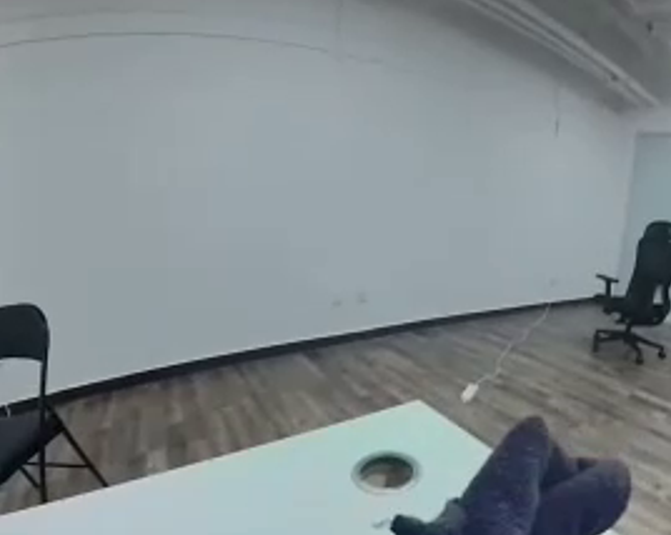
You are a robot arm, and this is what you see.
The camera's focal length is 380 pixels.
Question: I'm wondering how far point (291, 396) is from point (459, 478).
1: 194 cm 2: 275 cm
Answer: 1

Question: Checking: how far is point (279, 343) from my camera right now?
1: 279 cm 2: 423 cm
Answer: 1

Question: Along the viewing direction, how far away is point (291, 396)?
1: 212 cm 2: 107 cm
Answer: 1

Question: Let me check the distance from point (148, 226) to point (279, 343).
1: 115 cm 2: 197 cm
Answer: 1

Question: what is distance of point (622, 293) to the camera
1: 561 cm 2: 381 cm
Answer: 2

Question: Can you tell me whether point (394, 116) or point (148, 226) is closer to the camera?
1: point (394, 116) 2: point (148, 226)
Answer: 2

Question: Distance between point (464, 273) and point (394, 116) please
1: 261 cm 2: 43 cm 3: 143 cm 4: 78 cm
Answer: 3

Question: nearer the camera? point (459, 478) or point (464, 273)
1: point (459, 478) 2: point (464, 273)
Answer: 1

